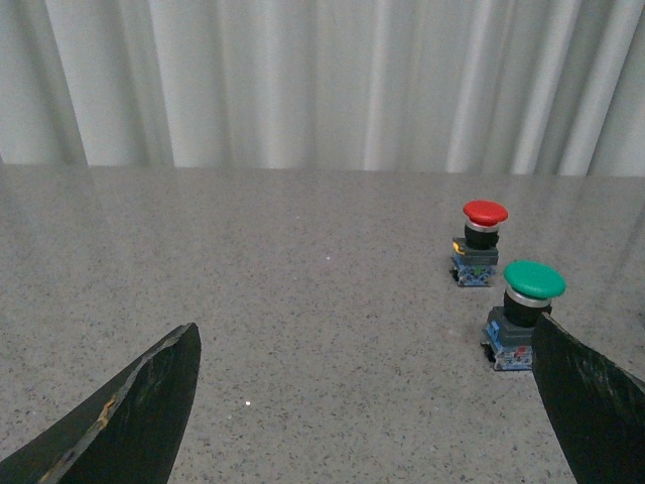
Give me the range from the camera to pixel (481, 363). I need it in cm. 30.0 cm.
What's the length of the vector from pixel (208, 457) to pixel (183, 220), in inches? 13.3 in.
